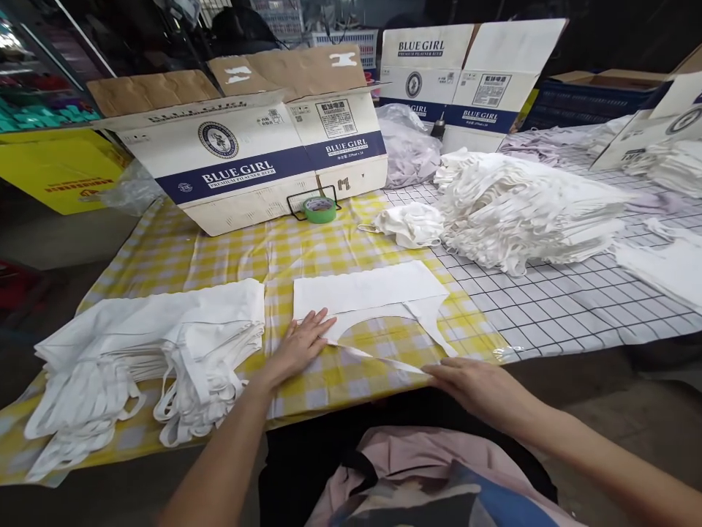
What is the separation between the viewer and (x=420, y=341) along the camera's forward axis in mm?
414

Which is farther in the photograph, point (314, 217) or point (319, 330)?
point (314, 217)

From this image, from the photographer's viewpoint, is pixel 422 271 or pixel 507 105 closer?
pixel 422 271

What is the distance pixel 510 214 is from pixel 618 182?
0.748 meters

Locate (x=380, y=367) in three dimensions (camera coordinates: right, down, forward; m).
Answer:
(0.049, 0.227, 0.386)

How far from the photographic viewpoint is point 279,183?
0.625 metres

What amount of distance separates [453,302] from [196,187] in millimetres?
686

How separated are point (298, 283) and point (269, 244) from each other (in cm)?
19.8

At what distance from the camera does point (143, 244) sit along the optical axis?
0.662 m

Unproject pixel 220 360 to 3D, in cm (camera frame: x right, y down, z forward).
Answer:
(-20.7, 20.6, 37.7)

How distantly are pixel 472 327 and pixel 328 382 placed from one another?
0.928 ft

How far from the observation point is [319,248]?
2.000ft

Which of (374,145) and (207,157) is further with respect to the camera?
(374,145)

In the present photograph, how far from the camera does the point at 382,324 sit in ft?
1.453

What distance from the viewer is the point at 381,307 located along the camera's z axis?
0.467 meters

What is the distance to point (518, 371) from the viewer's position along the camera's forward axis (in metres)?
0.779

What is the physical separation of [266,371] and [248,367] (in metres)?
0.093

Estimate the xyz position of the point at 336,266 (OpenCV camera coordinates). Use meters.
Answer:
(-0.036, 0.008, 0.562)

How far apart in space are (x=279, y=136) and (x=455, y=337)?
71.9cm

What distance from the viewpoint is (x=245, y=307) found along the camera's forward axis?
41.8cm

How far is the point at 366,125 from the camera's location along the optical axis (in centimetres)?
62.7

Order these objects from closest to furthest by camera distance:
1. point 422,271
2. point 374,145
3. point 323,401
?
point 323,401 → point 422,271 → point 374,145

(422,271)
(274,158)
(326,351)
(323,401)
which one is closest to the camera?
(323,401)
